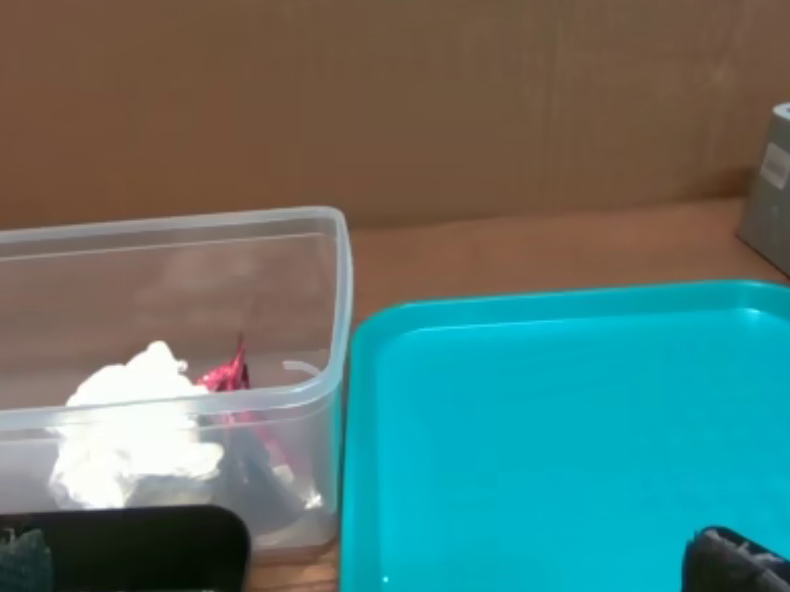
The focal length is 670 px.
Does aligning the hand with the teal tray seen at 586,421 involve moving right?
yes
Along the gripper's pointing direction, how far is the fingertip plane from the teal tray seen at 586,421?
9.0 in
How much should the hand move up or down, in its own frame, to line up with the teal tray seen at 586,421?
down: 5.4 in
